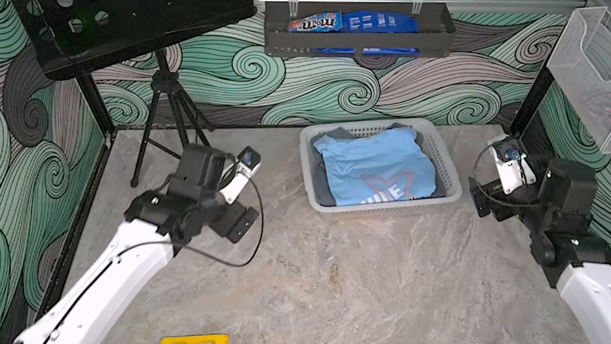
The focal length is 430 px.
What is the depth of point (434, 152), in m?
1.076
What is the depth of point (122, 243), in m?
0.507
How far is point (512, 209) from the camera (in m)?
0.702
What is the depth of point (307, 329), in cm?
87.9
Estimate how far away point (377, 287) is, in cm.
93.1
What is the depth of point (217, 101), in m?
1.221
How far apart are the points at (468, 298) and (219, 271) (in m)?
0.538
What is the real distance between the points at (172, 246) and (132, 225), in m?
0.055
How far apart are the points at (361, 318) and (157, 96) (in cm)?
63.5
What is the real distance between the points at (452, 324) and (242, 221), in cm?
48.9
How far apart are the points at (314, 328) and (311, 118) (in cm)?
60.0
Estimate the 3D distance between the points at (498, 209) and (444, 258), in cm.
28.0
